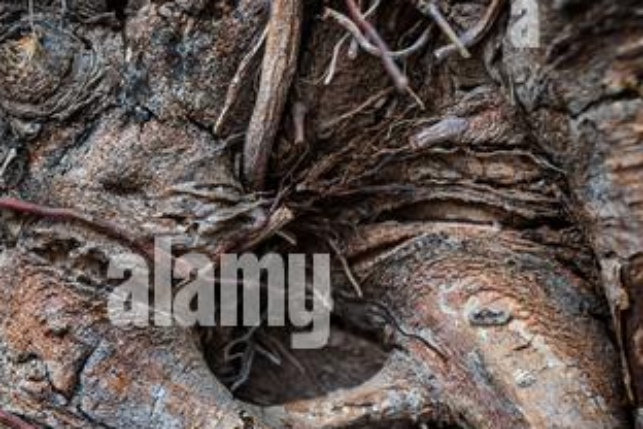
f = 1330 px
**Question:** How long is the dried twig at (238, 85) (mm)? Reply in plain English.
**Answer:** It's 74 mm long.

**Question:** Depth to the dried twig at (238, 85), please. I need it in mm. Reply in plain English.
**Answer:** Roughly 844 mm from the viewpoint.

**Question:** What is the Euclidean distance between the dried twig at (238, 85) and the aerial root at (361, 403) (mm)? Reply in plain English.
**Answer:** Estimated: 222 mm.

